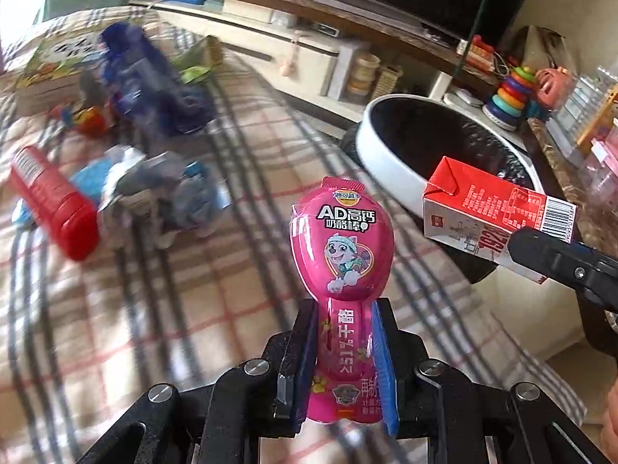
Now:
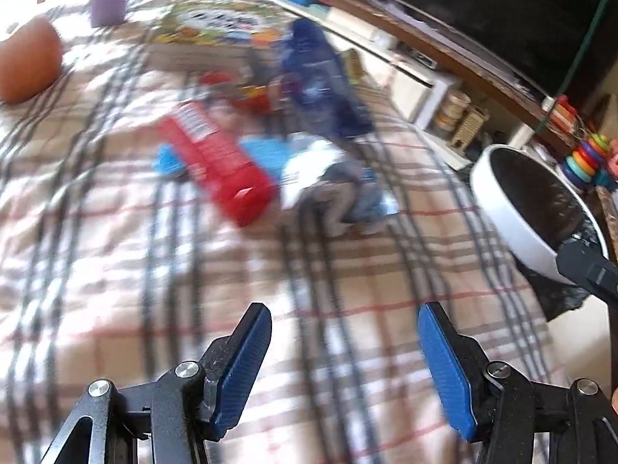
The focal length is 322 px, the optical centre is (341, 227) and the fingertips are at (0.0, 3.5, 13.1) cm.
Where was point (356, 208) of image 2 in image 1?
[174, 213]
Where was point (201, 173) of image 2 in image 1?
[37, 216]
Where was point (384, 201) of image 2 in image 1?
[219, 194]
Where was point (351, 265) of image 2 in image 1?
[195, 275]
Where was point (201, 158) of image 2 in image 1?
[34, 201]
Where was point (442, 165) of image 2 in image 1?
[310, 133]
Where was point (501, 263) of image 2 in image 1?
[393, 228]
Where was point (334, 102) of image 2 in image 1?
[157, 101]
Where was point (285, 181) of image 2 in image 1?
[102, 204]
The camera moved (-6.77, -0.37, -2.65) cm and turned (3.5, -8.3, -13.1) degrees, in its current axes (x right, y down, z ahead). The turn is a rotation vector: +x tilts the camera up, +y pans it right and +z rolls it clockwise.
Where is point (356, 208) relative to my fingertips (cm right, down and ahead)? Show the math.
Match in image 1: (174, 213)
Lens distortion: too large to triangulate
Depth ≈ 18.1 cm
Right of the camera = (x - centre x) · depth / focal length = (356 - 341) · 18.1 / 322 = 0.8 cm
Down from the camera = (y - centre y) · depth / focal length = (208 - 227) · 18.1 / 322 = -1.1 cm
From the fingertips = (right, down, depth) - fingertips = (0.8, -1.1, 18.1) - (0.0, 3.5, 13.1) = (0.8, -4.6, 5.0) cm
Would closing now pinch that exact spot? no
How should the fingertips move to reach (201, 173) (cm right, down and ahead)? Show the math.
Match in image 1: (37, 216)
Lens distortion: too large to triangulate
Depth ≈ 17.1 cm
Right of the camera ≈ -8.1 cm
Down from the camera ≈ -3.1 cm
From the fingertips = (right, down, depth) - fingertips = (-8.1, -3.1, 17.1) - (0.0, 3.5, 13.1) = (-8.1, -6.6, 4.0) cm
Would closing now pinch that exact spot? no
